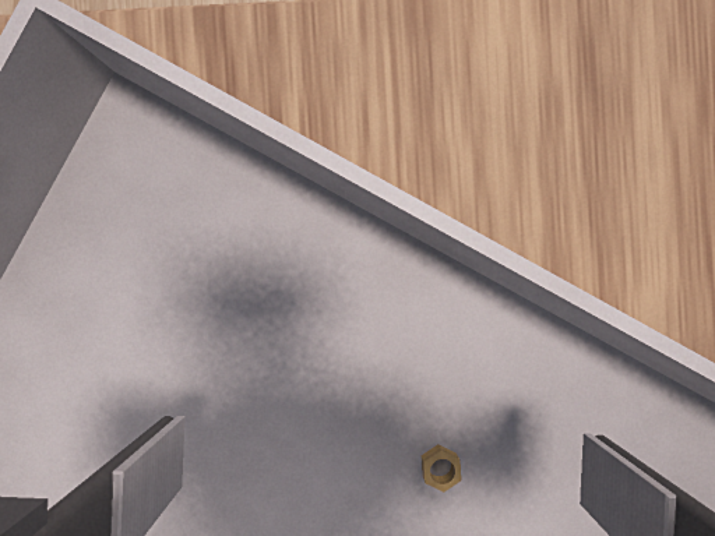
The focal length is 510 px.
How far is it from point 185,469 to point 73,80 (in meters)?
0.138

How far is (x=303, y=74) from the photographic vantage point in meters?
0.188

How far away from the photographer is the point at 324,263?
18.5 cm

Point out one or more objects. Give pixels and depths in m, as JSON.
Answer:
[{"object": "tray", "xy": [291, 320], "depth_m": 0.185}, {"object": "nut", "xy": [446, 479], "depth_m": 0.183}]

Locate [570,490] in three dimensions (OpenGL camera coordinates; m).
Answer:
(0.078, -0.081, -0.187)

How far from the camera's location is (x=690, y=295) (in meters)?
0.191

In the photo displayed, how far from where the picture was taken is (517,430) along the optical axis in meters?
0.187

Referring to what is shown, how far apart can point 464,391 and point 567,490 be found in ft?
0.172

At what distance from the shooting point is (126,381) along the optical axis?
184mm

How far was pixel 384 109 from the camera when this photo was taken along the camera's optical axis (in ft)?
0.618

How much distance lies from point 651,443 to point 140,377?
0.614 ft

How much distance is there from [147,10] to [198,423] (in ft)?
0.495

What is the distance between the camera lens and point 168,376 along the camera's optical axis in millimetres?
185

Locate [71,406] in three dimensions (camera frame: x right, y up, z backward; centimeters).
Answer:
(-10.2, -5.0, -18.4)

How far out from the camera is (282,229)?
0.607 ft
